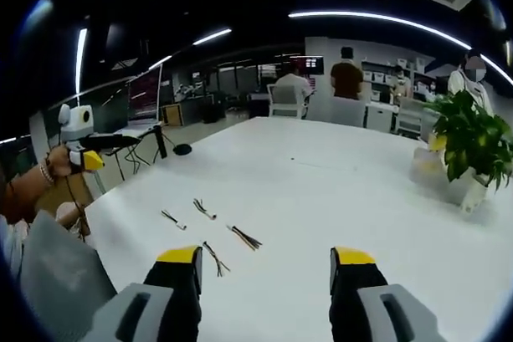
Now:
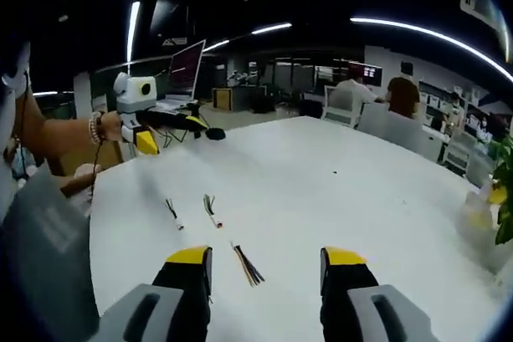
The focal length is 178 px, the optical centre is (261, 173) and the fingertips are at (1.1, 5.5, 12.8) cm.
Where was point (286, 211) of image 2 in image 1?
[263, 196]
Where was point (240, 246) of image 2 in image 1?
[235, 226]
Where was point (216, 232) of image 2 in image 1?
[212, 223]
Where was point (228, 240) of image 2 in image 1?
[224, 225]
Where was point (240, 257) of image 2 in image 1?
[238, 233]
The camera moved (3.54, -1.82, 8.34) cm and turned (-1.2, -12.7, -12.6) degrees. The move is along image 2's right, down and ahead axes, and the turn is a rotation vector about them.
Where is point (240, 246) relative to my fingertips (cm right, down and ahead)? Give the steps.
Same point in image 1: (235, 226)
Lens distortion: too large to triangulate
Estimated depth ≈ 25.2 cm
Right of the camera ≈ -3.3 cm
Down from the camera ≈ 11.2 cm
Offset = (right, down, depth) − fingertips = (-3.3, 11.2, 25.2) − (1.1, 5.5, 12.8) = (-4.4, 5.7, 12.4) cm
Between the fingers? no
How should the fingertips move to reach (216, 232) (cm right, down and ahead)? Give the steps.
Same point in image 1: (212, 223)
Lens distortion: small
With the camera's turn undone = (212, 223) rotated by (1.2, 12.7, 12.6) degrees = (244, 210)
Disparity in x = 244 − 216 = 28 px
Pixels from centre = 244 − 261 = -17 px
Depth = (focal length × move right − pixels from centre × move ahead) ÷ disparity = (178 × 3.54 − (-17) × 8.34) ÷ 28 = (630.12 − (-141.78)) ÷ 28 = 771.9 ÷ 28 = 27.6 cm
Right of the camera ≈ -7.5 cm
Down from the camera ≈ 9.8 cm
Offset = (right, down, depth) − fingertips = (-7.5, 9.8, 27.6) − (1.1, 5.5, 12.8) = (-8.6, 4.3, 14.8) cm
Between the fingers? no
